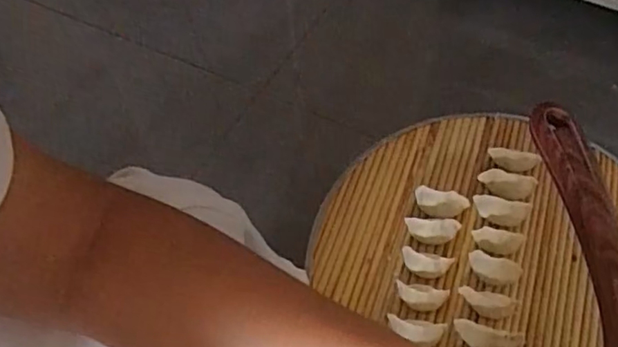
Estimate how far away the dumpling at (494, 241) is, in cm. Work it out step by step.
Edge pixels: (471, 233), (523, 244)
Actual size ≈ 5.7 cm
Size in the image = √((523 - 471)² + (244 - 233)²) = 53 px
Focal length ≈ 550 px
Depth = focal length · actual size / size in the image = 550 · 5.7 / 53 = 59.2 cm
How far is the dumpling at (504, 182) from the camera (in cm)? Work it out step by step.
Edge pixels: (477, 178), (534, 190)
Actual size ≈ 6.5 cm
Size in the image = √((534 - 477)² + (190 - 178)²) = 58 px
Depth = focal length · actual size / size in the image = 550 · 6.5 / 58 = 61.6 cm
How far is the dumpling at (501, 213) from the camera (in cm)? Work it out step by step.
Edge pixels: (472, 204), (528, 216)
Actual size ≈ 6.3 cm
Size in the image = √((528 - 472)² + (216 - 204)²) = 57 px
Depth = focal length · actual size / size in the image = 550 · 6.3 / 57 = 60.8 cm
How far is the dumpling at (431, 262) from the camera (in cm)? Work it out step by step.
Edge pixels: (401, 249), (452, 264)
Actual size ≈ 5.6 cm
Size in the image = √((452 - 401)² + (264 - 249)²) = 53 px
Depth = focal length · actual size / size in the image = 550 · 5.6 / 53 = 58.1 cm
